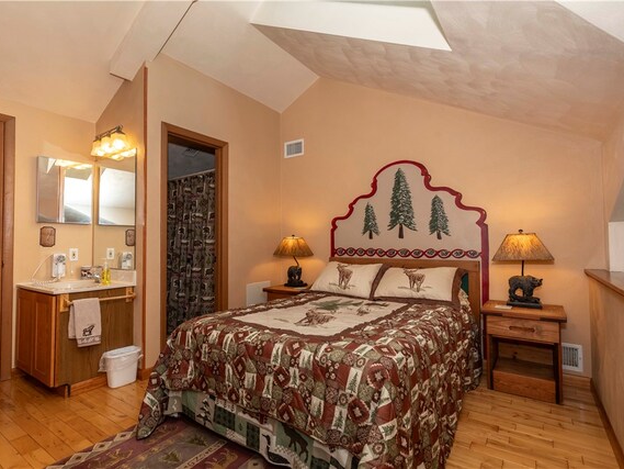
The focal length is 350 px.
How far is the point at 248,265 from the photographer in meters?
3.86

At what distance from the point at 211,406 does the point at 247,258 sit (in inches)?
80.0

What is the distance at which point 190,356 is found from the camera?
1973 millimetres

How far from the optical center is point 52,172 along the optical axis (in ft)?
9.99

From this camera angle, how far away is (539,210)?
111 inches

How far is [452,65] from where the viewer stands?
2.28m

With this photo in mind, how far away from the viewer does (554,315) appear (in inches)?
93.3

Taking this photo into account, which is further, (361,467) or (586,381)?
(586,381)

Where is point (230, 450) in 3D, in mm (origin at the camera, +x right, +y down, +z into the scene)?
(-438, 1164, 1862)

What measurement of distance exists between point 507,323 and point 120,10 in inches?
145

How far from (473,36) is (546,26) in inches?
15.9

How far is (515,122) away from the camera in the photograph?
289 centimetres

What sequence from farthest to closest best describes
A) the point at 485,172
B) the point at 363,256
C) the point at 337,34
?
the point at 363,256 > the point at 485,172 > the point at 337,34

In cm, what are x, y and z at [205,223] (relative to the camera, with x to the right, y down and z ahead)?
(-121, -12, 393)

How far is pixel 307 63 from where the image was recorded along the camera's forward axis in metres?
3.55

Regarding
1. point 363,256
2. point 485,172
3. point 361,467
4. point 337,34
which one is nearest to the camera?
point 361,467

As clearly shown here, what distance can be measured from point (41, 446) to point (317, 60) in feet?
11.7

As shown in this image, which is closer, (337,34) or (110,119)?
(337,34)

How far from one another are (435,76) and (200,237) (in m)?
2.89

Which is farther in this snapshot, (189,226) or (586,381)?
(189,226)

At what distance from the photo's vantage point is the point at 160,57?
2.99m

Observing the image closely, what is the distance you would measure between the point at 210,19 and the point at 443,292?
2902mm

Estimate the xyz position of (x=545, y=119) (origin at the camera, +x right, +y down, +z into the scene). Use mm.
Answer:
(1700, -838, 2543)
